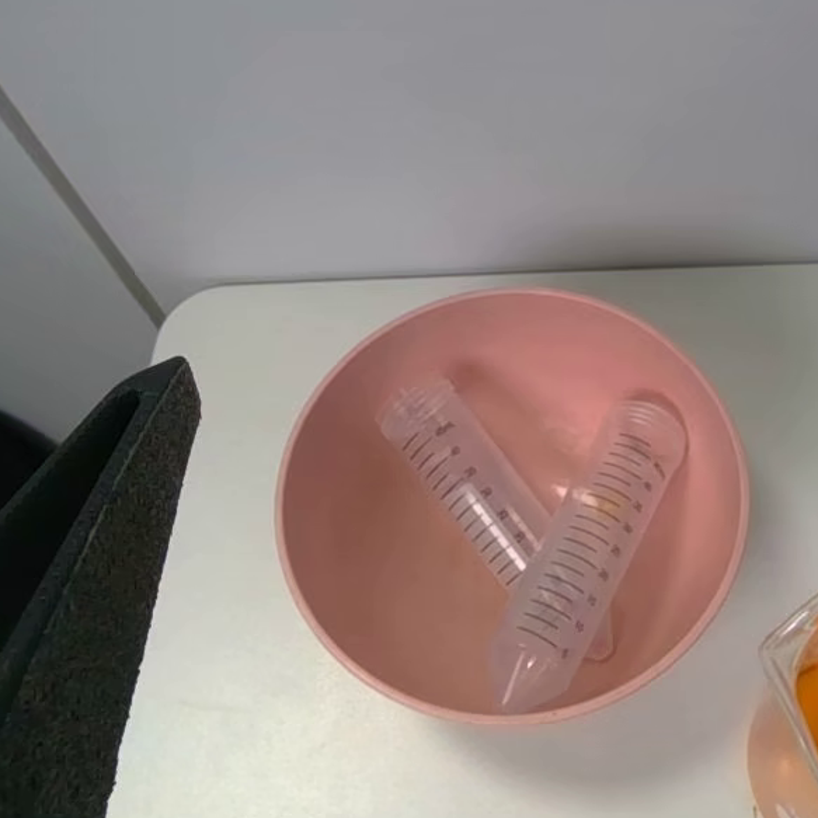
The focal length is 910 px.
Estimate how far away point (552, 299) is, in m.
0.32
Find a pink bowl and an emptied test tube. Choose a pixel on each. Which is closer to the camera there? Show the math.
Pink bowl: pixel (540, 352), depth ~ 34.0 cm
Emptied test tube: pixel (597, 528), depth ~ 29.5 cm
Depths: 29.5 < 34.0
Closer: emptied test tube
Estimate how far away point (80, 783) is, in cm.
8.5
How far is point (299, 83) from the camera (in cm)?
32.2
